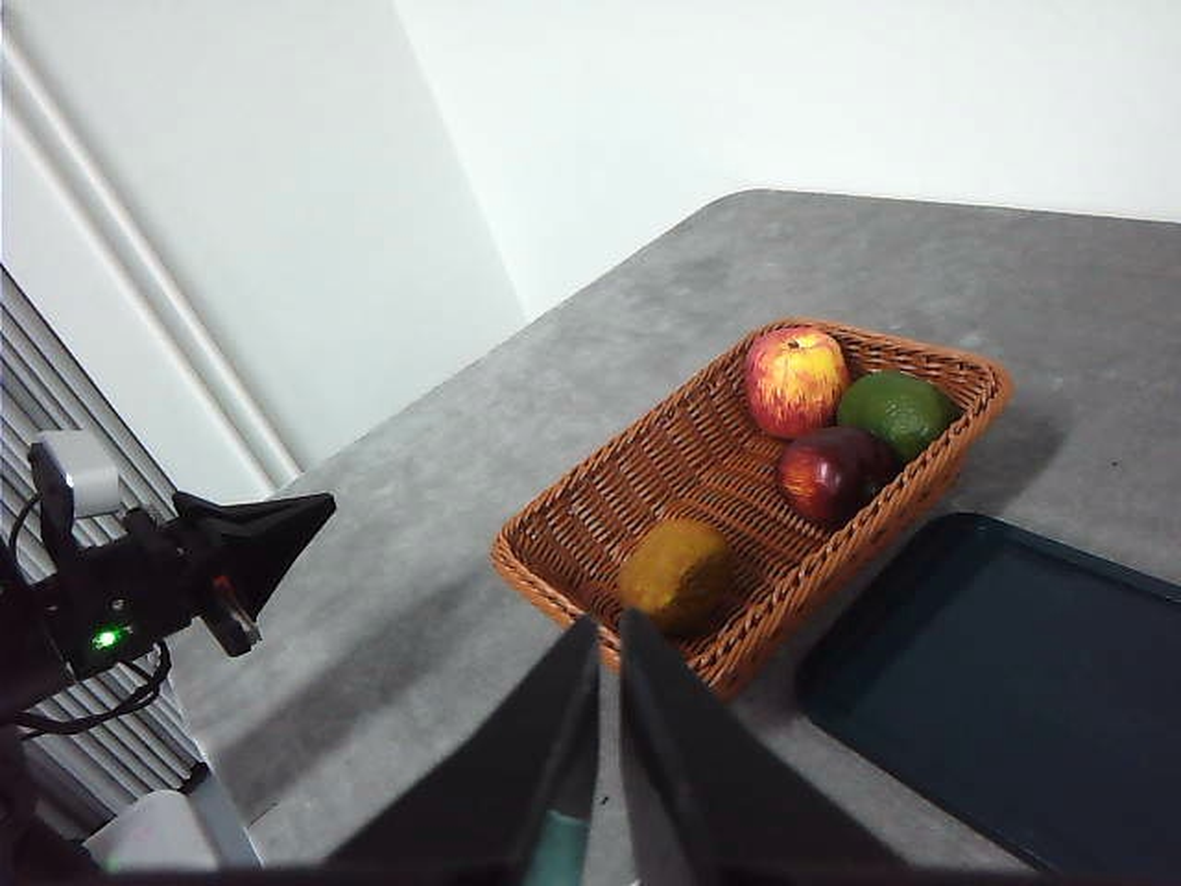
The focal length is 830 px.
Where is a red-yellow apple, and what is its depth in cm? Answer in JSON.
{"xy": [794, 379], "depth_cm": 54.1}
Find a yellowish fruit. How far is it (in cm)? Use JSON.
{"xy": [674, 574], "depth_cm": 46.3}
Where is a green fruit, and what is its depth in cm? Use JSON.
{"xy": [897, 410], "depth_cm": 49.1}
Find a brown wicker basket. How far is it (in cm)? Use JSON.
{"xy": [609, 482], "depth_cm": 55.5}
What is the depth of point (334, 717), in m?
0.52
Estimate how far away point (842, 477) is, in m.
0.47
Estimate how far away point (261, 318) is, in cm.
136.5
